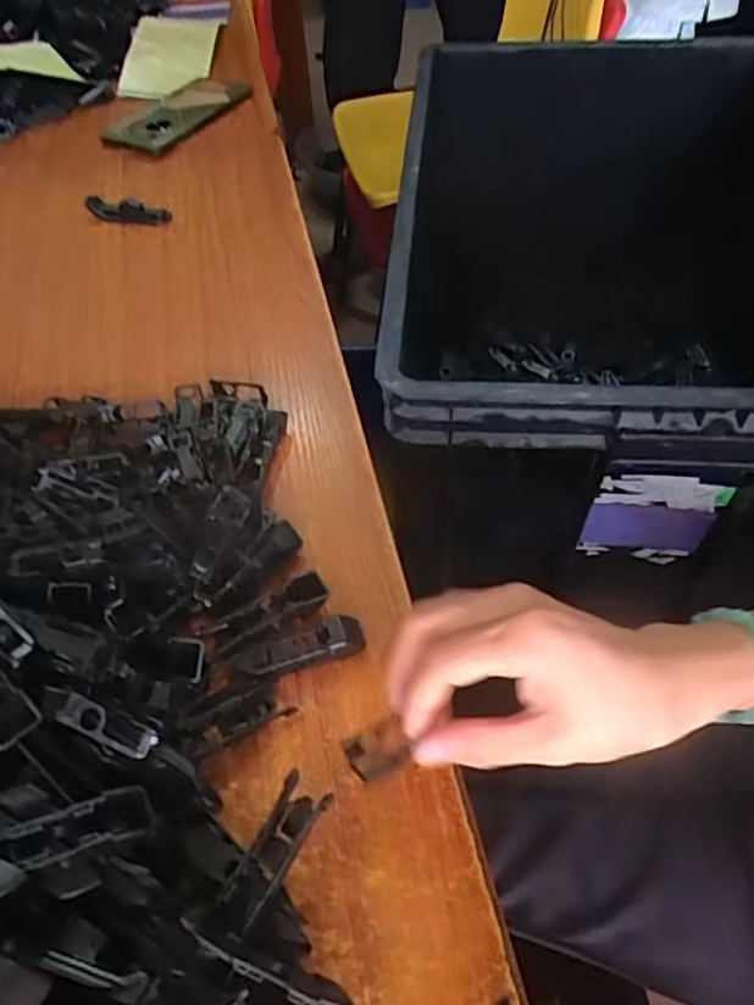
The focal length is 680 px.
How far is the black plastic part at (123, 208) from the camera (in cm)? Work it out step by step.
Endpoints: (85, 207), (172, 216)
True size: about 7.7 cm
Size in pixels = sqrt((172 - 85)^2 + (216 - 207)^2) = 87 px
Distance = focal length * true size / size in pixels = 680 * 7.7 / 87 = 60.2 cm
